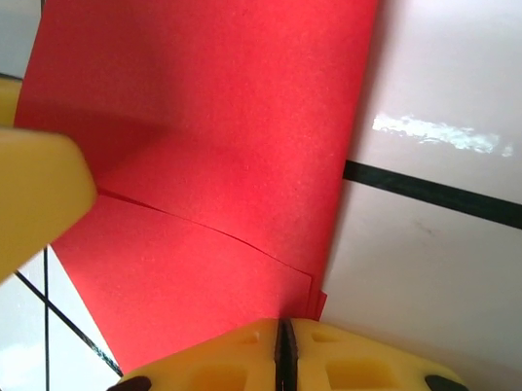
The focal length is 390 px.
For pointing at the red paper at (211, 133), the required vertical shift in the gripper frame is up.
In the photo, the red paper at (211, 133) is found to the left of the gripper.
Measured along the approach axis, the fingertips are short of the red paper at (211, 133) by 19 millimetres.
